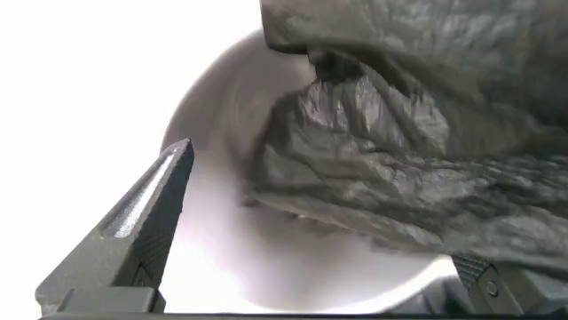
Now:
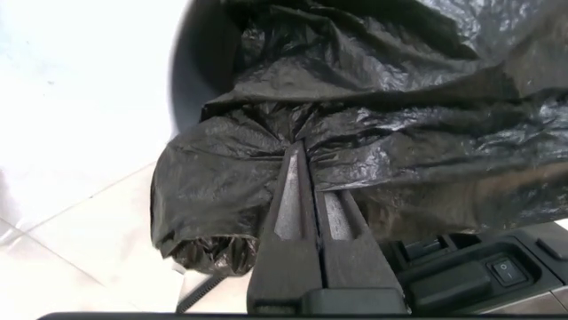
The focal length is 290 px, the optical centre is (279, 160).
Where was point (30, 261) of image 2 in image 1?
out of view
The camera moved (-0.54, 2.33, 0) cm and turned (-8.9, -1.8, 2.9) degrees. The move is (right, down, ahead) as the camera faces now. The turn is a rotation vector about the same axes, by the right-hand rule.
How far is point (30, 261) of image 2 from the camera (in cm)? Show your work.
Match in image 1: out of view, so can't triangulate
Estimated depth ≈ 57.5 cm
